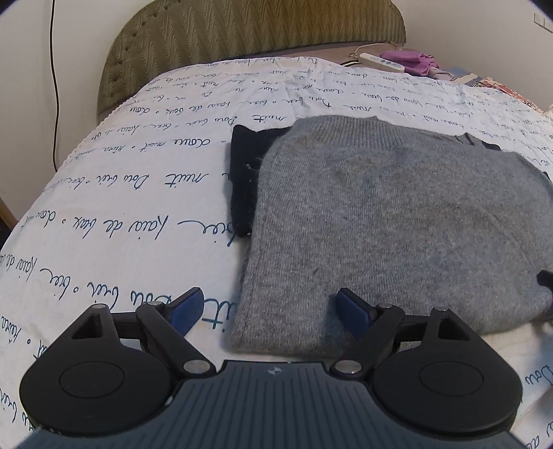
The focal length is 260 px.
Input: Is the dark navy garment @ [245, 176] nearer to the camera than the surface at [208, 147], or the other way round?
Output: the dark navy garment @ [245, 176]
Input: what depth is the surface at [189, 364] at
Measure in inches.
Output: roughly 2.4in
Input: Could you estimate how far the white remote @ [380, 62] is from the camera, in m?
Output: roughly 0.694m
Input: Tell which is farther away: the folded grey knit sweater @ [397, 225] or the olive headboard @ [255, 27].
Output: the olive headboard
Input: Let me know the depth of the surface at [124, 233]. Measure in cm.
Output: roughly 19.6cm
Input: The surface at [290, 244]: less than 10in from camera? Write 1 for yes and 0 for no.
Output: 1
